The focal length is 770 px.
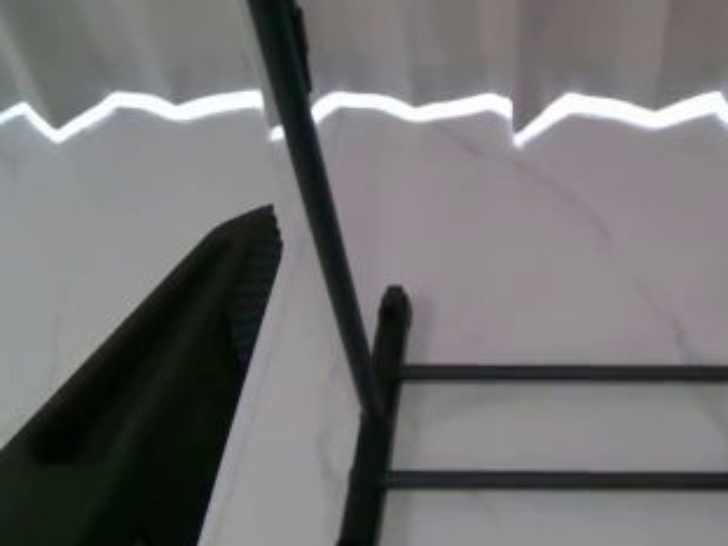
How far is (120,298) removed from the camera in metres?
1.121

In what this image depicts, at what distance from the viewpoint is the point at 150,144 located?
1372 mm

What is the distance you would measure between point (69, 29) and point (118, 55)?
0.080 metres

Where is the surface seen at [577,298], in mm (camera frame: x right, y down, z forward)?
(290, 36, 993)

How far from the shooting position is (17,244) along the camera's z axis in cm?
123.5

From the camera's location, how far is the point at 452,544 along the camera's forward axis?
79.3 cm

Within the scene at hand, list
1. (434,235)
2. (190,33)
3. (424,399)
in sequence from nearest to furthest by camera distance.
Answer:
(424,399)
(434,235)
(190,33)

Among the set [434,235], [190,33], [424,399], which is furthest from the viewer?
[190,33]

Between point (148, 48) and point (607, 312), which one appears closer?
point (607, 312)

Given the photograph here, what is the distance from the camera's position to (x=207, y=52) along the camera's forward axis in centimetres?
132.5

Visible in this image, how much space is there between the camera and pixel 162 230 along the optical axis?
1211 millimetres

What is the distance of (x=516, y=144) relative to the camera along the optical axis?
4.050 feet

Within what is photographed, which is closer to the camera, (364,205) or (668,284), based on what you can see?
(668,284)

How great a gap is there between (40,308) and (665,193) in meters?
0.912

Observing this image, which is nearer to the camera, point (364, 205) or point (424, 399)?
point (424, 399)

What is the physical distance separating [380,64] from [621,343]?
2.134 ft

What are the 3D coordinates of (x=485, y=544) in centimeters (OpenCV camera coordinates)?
(13.0, 28.4, 78.7)

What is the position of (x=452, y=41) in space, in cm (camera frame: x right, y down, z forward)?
(15.1, -38.3, 123.6)

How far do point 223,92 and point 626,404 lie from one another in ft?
2.904

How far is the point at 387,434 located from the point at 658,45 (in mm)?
758

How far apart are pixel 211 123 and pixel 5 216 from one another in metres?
0.346

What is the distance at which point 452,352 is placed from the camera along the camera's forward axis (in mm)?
966

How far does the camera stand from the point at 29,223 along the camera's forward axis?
126.6 centimetres
